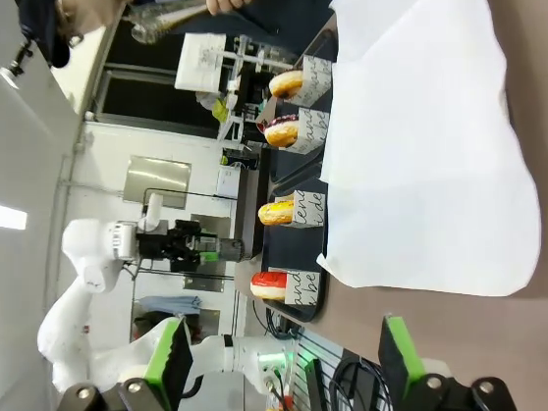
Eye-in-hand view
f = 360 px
> What's the camera's distance to point (369,253)? Report lengths in millimeters. A rough figure will do. Leave out the unit.
367
> Tell me if point (440,287) is beyond 200mm from the camera. (yes/no)
Yes
> Given point (103,325) and point (504,299), return the one closer to the camera.
point (504,299)
> What is the direct line distance between point (482,241) and point (504,299)? Report lengths in millimeters. A rough figure will do. Leave out the unit.
50
> Work out how far point (291,407) is from the camera's viewpoint. Report lengths in millimeters. A rough figure will do. Leave out the unit.
781
> From point (480,155), how far is point (291,407)? Report lengths in millimeters. A rough figure will do. Leave out the unit.
772
> Let me check the distance from point (103,325) to point (440,287). Report lengths in millimeters. A rough figure will do. Leave out the unit.
2759
> At what distance from the camera does point (480,155) appear? Report lengths in millimeters. A rough figure will do. Leave out the unit.
233
